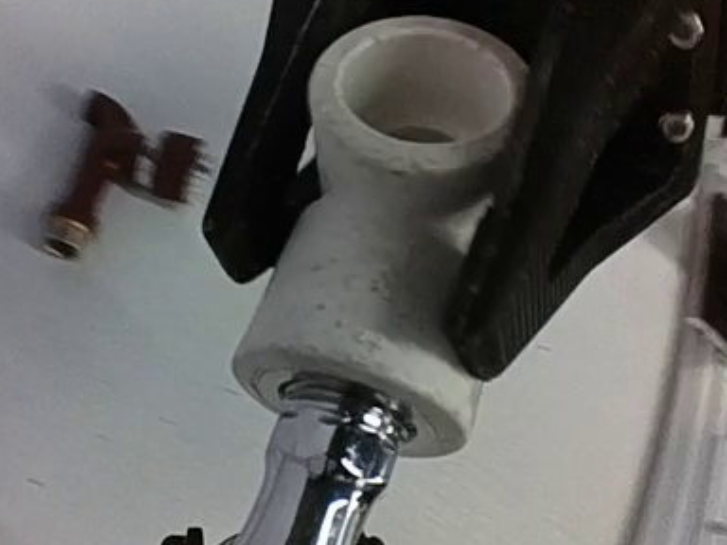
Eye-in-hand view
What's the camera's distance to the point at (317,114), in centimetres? I'd say 9.3 centimeters.
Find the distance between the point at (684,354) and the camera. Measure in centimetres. It's about 53.1 centimeters away.
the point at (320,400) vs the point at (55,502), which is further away It's the point at (55,502).
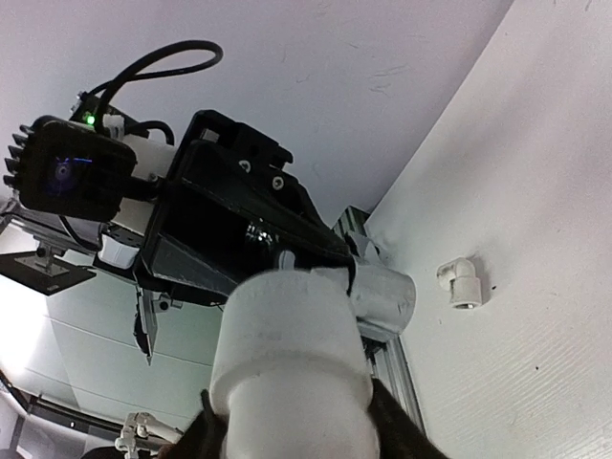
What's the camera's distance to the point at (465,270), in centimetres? I'd say 32.9 centimeters.
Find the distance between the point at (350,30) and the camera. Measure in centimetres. It's about 42.3 centimeters away.
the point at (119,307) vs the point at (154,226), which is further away It's the point at (119,307).
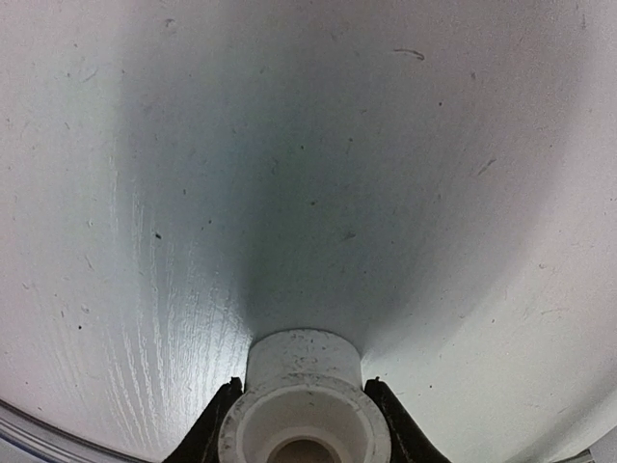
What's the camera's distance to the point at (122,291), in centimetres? I'd say 8.9 centimeters.
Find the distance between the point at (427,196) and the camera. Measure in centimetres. It's about 7.4 centimeters away.
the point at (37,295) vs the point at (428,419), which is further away It's the point at (428,419).
